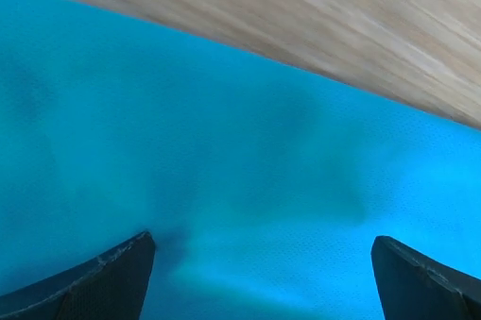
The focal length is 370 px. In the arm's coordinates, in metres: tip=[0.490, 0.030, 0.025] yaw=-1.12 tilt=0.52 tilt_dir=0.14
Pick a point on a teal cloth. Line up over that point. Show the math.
Teal cloth: pixel (117, 126)
Spot straight below the gripper: (261, 230)
Error right in the picture ≈ -0.052 m
Error up in the picture ≈ 0.047 m
Picture right, in the arm's axes = (cos(yaw), sin(yaw)) = (cos(-1.12), sin(-1.12)) = (0.436, -0.900)
Picture up, in the arm's axes = (-sin(yaw), cos(yaw)) = (0.900, 0.436)
Move = error right * picture right + error up * picture up = -0.052 * (0.436, -0.900) + 0.047 * (0.900, 0.436) = (0.020, 0.067) m
Goal = tip + move = (0.490, 0.030) + (0.020, 0.067) = (0.510, 0.097) m
Length of the move = sqrt(0.020^2 + 0.067^2) = 0.070 m
Lined up already (within 0.02 m)? 0.070 >= 0.02, so no
